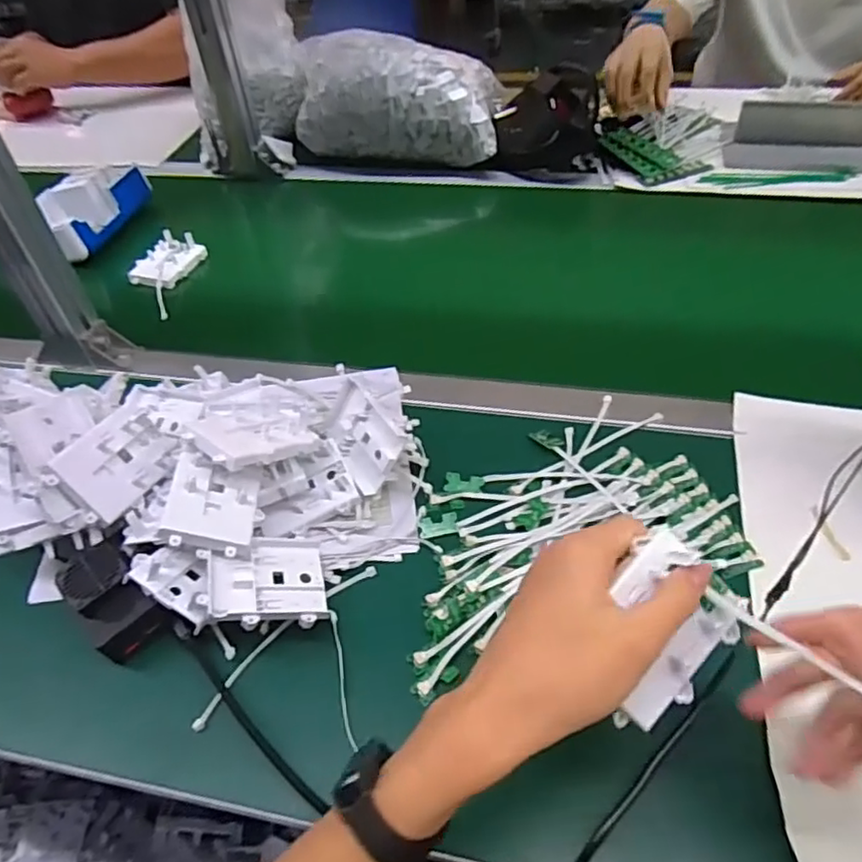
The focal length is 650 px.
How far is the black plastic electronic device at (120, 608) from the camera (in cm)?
46.4
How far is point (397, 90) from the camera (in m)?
0.88
